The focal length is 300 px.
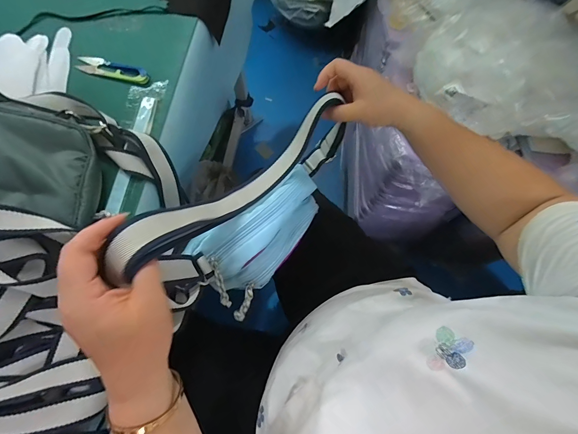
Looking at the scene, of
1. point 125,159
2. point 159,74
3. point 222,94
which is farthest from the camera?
point 222,94

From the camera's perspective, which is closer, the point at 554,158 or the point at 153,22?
the point at 153,22

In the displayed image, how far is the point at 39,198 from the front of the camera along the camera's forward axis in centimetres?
35.2

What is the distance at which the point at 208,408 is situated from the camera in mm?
537

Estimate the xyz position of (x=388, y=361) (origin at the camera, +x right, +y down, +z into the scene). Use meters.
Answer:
(0.084, 0.121, 0.252)

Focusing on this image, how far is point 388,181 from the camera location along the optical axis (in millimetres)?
777

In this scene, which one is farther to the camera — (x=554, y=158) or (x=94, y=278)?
(x=554, y=158)

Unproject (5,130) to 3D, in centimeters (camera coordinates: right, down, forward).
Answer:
(-32.8, -10.0, 34.8)

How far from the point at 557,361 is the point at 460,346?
0.06m

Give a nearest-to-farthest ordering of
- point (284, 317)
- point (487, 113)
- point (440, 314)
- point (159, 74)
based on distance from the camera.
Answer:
point (440, 314) → point (159, 74) → point (284, 317) → point (487, 113)

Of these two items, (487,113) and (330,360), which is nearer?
(330,360)

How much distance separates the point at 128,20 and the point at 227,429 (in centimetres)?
70.9

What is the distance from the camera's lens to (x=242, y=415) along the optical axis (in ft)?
1.77

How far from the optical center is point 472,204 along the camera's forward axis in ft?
1.28

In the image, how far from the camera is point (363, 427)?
9.06 inches

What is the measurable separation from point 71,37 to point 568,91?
91.7 cm

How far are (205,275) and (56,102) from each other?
314 mm

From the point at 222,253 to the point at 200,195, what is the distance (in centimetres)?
74.4

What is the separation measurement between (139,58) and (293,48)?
3.900 ft

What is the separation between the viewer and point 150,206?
42.1cm

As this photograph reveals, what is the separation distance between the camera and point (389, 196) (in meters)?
0.81

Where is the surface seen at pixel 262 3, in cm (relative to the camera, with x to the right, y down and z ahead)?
(-11.9, -96.0, 135.4)

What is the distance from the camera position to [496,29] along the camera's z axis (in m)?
0.66
